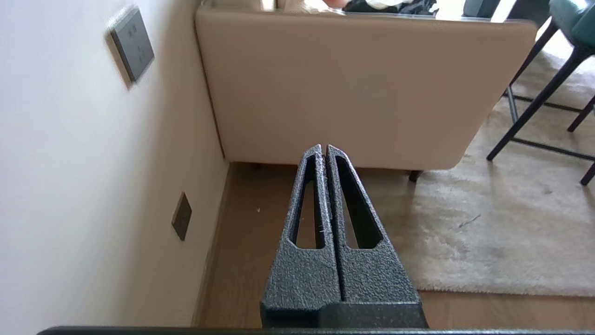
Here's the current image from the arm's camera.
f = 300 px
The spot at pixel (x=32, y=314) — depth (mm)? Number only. 300
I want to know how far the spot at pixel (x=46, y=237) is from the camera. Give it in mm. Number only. 313
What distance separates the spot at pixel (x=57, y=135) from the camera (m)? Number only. 0.319
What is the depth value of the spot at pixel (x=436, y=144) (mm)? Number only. 998
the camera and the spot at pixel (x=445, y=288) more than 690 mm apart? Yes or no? yes
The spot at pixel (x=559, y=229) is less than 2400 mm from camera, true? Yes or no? yes
